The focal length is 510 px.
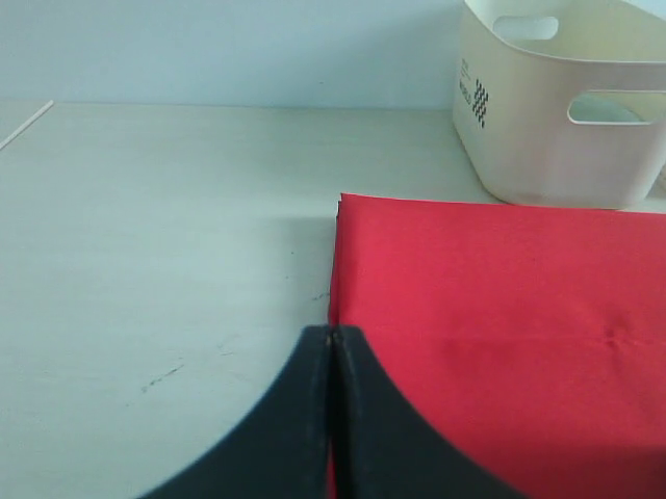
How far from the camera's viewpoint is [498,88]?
439 millimetres

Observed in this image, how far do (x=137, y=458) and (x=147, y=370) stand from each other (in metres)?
0.06

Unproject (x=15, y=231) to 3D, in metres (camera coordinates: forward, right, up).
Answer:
(0.427, -0.261, -0.004)

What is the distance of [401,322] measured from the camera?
32.7cm

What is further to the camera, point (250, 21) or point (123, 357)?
point (250, 21)

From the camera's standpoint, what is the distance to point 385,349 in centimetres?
31.0

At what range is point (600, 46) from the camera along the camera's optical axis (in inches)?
21.07

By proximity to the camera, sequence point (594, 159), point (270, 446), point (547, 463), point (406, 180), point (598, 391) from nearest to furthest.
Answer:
point (270, 446) < point (547, 463) < point (598, 391) < point (594, 159) < point (406, 180)

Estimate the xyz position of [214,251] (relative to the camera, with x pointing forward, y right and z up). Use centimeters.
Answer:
(41.1, -9.3, -2.0)

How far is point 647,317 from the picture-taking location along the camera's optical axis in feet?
1.10

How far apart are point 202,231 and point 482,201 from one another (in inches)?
10.04

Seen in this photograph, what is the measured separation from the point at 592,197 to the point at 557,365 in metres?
0.21

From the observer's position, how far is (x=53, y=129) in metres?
0.58

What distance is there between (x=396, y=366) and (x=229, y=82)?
0.44 metres

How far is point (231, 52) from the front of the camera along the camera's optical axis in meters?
0.60

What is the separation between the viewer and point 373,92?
0.63m

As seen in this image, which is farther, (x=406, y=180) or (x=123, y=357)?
(x=406, y=180)

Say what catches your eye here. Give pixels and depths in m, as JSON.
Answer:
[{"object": "pale table", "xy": [156, 229], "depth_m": 0.433}]
